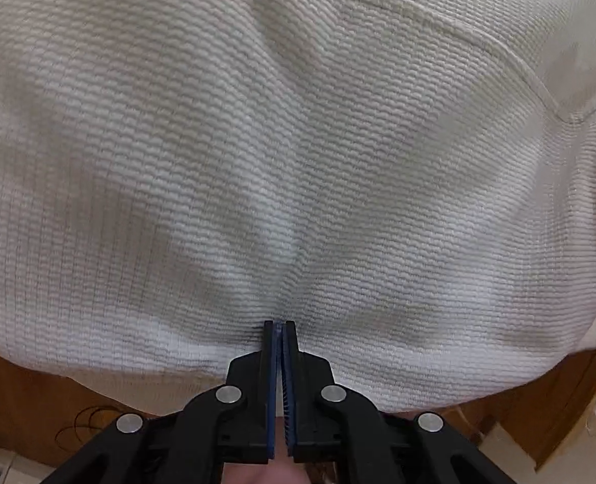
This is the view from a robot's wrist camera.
> How far from the surface at (150,245) is the surface at (346,62)?
about 9.5 cm
> Distance of the surface at (150,245) from the lens?
about 10.1 cm
> What is the depth value of the surface at (248,440)?
about 6.4 cm
> Given the surface at (389,384) and the surface at (155,262), return the one farther from the camera.
the surface at (389,384)
> Tell me the distance from the camera to the surface at (452,34).
about 9.4 cm
> Depth-wise, which is further back, the surface at (346,62) or the surface at (537,186)?
the surface at (537,186)
> Tell me the distance between the surface at (389,384) and the surface at (155,262).
about 11.2 cm
